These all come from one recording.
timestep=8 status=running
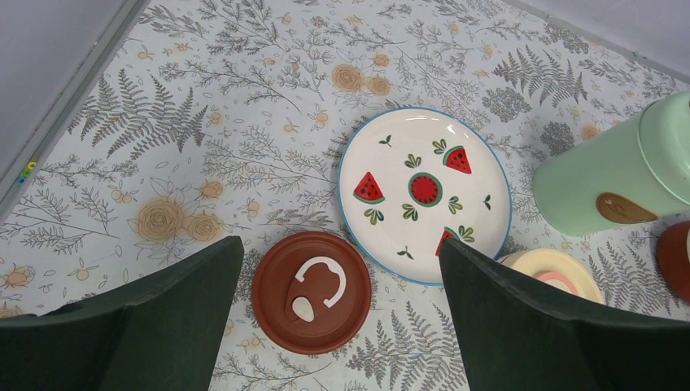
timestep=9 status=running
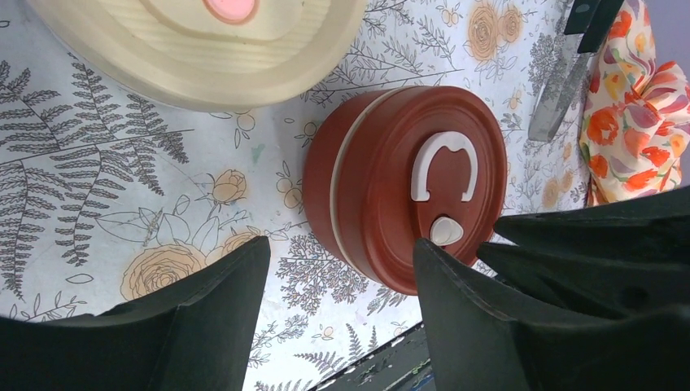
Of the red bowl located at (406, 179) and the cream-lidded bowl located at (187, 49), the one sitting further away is the red bowl.
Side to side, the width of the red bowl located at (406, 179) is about 12.4 centimeters.
